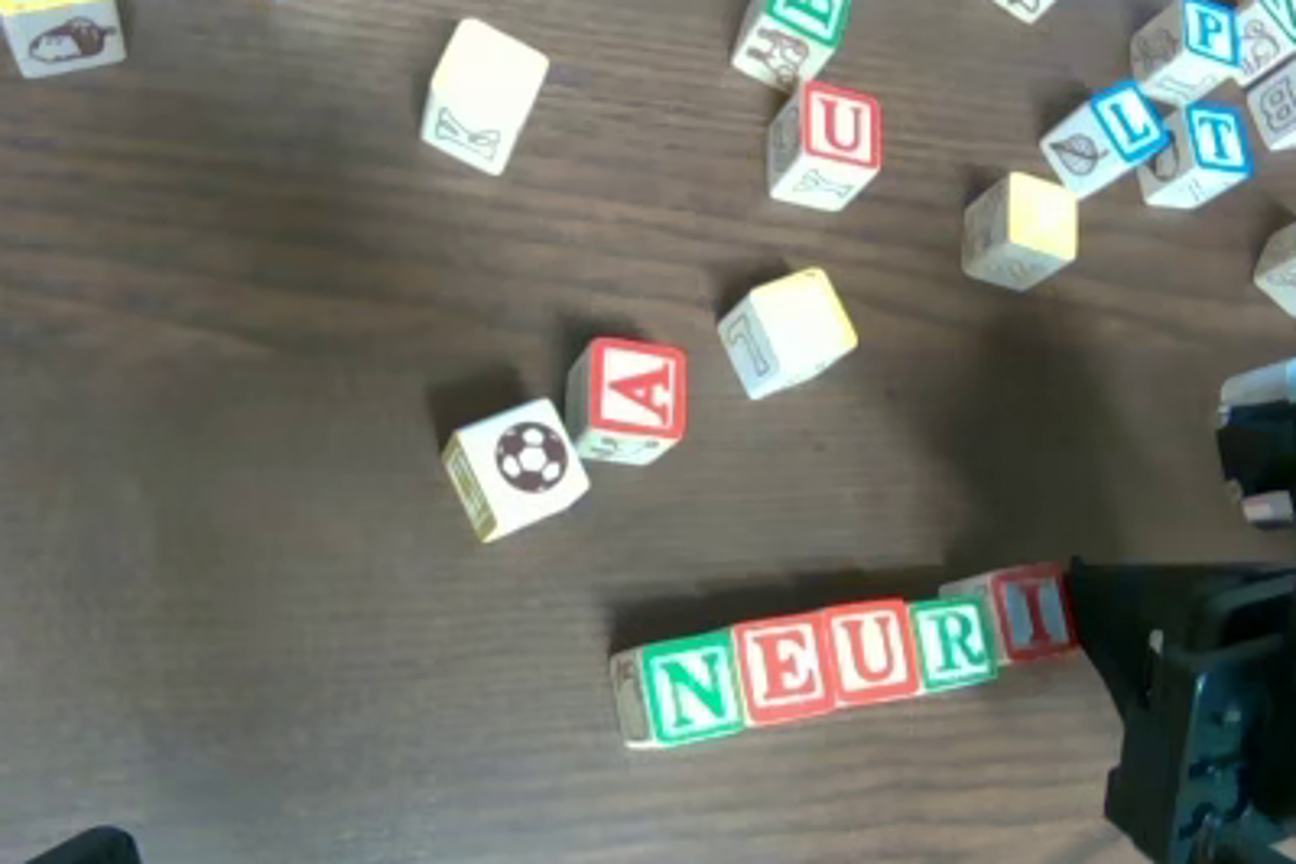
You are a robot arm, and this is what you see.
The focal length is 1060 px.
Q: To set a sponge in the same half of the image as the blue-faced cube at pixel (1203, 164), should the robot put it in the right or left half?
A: right
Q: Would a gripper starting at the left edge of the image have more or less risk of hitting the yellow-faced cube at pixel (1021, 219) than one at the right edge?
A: less
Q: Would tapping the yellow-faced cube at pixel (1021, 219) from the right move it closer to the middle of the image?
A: yes
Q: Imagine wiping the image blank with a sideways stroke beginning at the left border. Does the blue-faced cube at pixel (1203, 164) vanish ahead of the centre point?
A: no
